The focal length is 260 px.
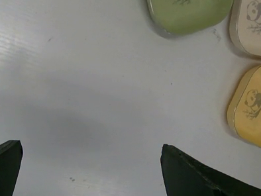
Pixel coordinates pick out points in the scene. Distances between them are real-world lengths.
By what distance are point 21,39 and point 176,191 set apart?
0.300 metres

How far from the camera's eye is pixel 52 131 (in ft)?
1.214

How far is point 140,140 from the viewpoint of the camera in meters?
0.432

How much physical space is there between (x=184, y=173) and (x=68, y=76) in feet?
0.952

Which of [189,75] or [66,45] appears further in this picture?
[189,75]

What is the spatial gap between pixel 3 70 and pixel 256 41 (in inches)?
16.99

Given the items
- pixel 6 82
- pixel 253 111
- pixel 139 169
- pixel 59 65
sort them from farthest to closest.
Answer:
pixel 253 111
pixel 139 169
pixel 59 65
pixel 6 82

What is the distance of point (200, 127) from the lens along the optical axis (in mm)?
478

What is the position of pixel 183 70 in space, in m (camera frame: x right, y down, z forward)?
(0.086, -0.045, 0.447)

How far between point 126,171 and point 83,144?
0.305ft

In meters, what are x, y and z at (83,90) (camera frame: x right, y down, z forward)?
(-0.069, -0.010, 0.381)

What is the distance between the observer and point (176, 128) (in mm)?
458

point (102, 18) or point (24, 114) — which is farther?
point (102, 18)

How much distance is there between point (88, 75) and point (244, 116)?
31.5 cm

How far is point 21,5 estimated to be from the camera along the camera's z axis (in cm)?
33.2

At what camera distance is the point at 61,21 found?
356 millimetres

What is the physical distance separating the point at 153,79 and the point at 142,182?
177 mm

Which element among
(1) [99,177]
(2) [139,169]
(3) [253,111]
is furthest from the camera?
(3) [253,111]

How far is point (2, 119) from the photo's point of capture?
0.339 m

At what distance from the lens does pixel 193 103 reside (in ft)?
1.523

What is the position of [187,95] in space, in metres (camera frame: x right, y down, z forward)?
(0.095, -0.004, 0.457)

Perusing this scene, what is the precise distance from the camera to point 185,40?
0.441 metres

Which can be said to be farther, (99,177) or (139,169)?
(139,169)
